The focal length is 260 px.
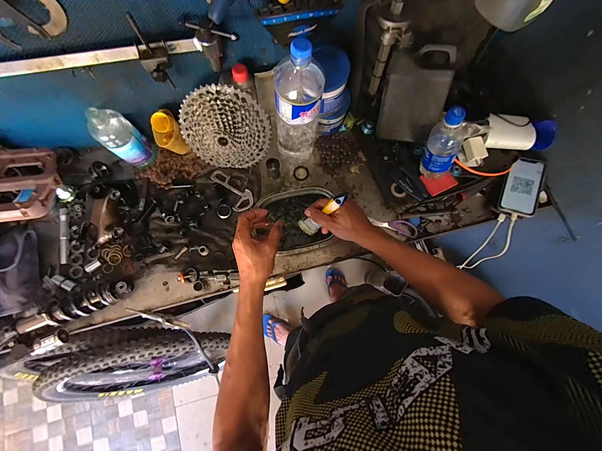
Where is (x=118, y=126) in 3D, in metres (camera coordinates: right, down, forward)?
(-0.376, -0.204, 0.528)

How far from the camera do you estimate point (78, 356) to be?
2.427ft

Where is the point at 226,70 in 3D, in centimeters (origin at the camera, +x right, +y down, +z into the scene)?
(-15.2, -31.6, 52.3)

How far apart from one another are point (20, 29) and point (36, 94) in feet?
0.511

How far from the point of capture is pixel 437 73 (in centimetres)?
52.1

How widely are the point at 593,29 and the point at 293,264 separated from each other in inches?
30.24

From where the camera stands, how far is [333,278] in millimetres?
1403

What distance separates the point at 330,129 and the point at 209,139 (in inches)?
11.71

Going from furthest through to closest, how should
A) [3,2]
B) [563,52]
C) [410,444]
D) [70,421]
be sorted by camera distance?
1. [70,421]
2. [563,52]
3. [3,2]
4. [410,444]

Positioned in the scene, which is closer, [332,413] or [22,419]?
[332,413]

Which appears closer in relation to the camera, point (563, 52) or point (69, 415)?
point (563, 52)

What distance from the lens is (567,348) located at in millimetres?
219

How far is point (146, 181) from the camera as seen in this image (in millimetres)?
627

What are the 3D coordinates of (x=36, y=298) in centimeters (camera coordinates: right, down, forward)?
(-55.4, 15.4, 53.9)

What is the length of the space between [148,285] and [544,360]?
26.37 inches

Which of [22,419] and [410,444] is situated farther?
[22,419]

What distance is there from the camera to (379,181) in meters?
0.636

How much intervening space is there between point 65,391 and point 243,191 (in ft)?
3.249

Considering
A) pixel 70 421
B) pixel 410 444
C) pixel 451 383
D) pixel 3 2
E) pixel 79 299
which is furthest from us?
pixel 70 421

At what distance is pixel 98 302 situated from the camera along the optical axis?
0.538 meters

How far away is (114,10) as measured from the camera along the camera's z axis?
1.258 feet

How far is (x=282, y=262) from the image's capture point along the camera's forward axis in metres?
0.607

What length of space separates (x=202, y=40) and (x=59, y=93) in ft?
0.998
